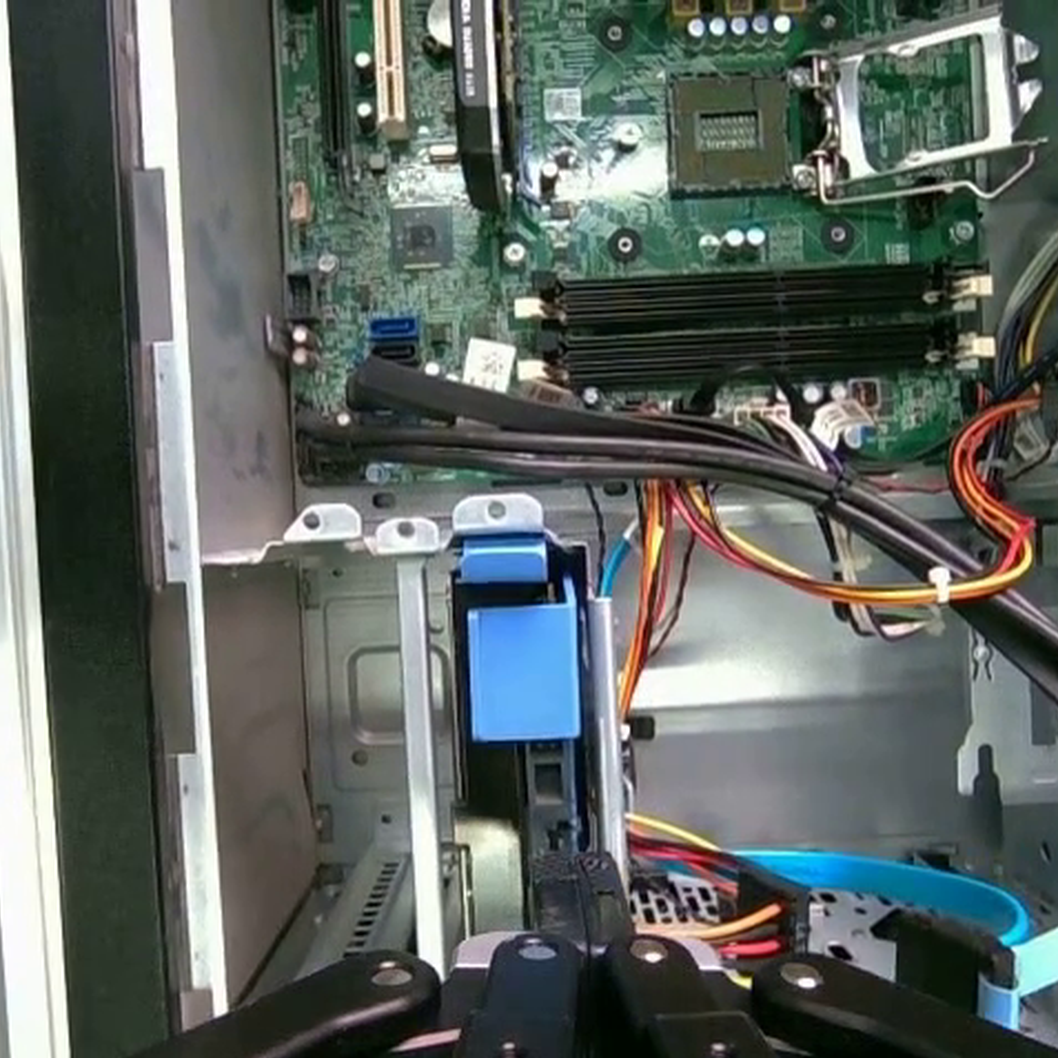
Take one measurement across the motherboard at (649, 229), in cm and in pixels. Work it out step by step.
Real span ≈ 24.4 cm
Opposite edges: (285, 229), (979, 229)
Span in the image = 979 - 285 = 694 px
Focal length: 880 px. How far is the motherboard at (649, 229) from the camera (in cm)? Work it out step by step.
Distance from the camera = focal length * real span / span in the image = 880 * 24.4 / 694 = 30.9 cm
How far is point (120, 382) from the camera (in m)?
0.155
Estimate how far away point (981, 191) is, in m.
0.300
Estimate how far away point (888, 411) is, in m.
0.307
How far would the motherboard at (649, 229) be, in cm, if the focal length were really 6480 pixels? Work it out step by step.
Distance from the camera = focal length * real span / span in the image = 6480 * 24.4 / 694 = 227.8 cm
